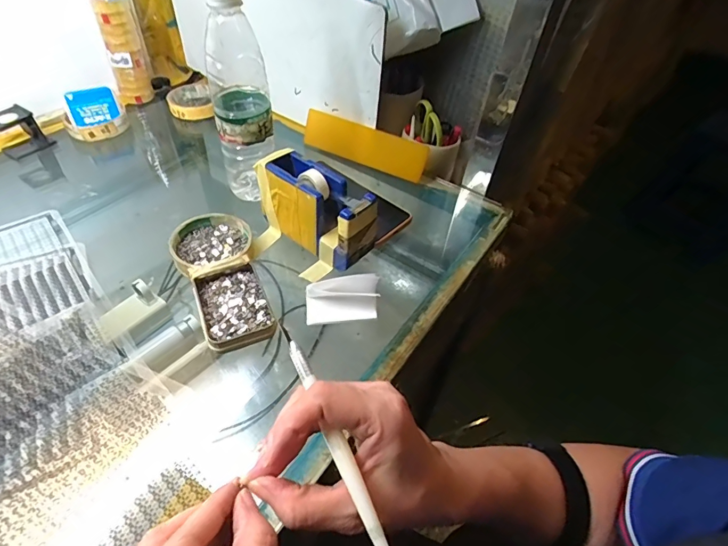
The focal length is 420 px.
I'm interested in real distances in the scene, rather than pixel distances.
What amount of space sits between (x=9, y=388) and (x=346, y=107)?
49.0cm

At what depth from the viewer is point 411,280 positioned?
0.686 m

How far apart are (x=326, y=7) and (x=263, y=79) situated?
152 millimetres

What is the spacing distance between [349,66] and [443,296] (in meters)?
0.329

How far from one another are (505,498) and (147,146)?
2.553 ft

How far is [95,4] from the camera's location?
1.928ft

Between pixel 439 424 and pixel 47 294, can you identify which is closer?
pixel 47 294

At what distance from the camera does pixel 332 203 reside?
43.8cm

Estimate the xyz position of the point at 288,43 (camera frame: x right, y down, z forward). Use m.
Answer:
(-0.106, -0.325, 0.593)

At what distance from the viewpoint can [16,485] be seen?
0.929ft

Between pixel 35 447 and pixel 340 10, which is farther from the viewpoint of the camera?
pixel 340 10

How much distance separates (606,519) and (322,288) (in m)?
0.284

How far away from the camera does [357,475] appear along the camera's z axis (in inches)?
8.48

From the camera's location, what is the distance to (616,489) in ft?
1.000

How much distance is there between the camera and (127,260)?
68.1 cm

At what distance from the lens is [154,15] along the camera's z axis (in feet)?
2.316

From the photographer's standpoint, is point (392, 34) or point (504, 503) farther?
point (392, 34)

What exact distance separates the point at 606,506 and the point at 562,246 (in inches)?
43.26

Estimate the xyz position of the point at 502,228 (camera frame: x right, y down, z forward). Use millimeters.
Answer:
(173, -56, 526)

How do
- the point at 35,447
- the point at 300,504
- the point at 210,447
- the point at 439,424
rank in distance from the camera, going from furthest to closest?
the point at 439,424 > the point at 210,447 > the point at 35,447 > the point at 300,504

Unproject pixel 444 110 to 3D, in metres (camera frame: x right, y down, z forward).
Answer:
(0.121, -0.245, 0.633)

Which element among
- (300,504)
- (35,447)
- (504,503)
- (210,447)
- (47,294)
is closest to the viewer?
(300,504)

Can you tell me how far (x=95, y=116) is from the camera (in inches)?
23.63
